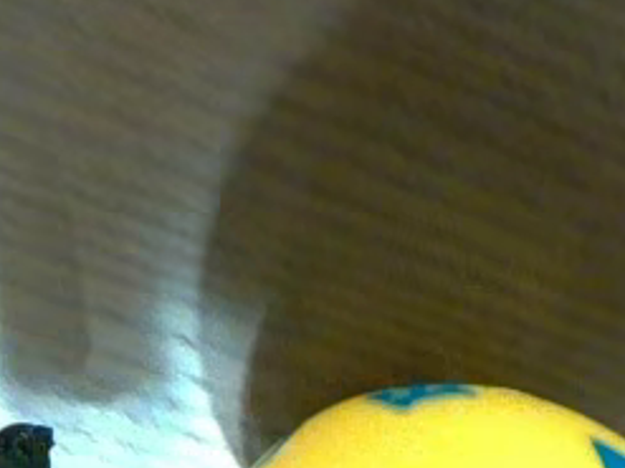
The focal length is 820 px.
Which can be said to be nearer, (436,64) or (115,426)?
(436,64)

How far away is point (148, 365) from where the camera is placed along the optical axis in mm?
111

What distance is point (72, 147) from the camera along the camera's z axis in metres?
0.098

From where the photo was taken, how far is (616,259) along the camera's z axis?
0.104 meters

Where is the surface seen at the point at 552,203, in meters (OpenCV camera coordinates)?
(0.030, -0.004, 0.100)

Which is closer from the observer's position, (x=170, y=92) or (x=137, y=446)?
(x=170, y=92)

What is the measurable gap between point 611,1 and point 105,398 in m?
0.081

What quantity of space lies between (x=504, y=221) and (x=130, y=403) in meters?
0.055

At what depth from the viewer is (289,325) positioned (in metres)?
0.108

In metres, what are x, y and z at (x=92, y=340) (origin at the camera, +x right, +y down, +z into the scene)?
(-0.028, 0.013, 0.109)

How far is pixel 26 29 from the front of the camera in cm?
9.2

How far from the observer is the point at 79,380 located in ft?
0.368

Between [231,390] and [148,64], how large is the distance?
0.045 meters

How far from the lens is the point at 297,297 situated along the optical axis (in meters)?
0.107

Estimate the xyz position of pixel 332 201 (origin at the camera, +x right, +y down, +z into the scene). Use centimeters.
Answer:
(0.3, -0.4, 10.1)

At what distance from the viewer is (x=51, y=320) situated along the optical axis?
0.108m

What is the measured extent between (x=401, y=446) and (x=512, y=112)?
0.040 metres

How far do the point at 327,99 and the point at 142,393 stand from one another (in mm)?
47

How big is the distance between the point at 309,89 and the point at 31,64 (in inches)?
1.22

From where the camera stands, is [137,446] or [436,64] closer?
[436,64]

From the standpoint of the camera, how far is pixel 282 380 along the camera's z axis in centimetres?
11.2
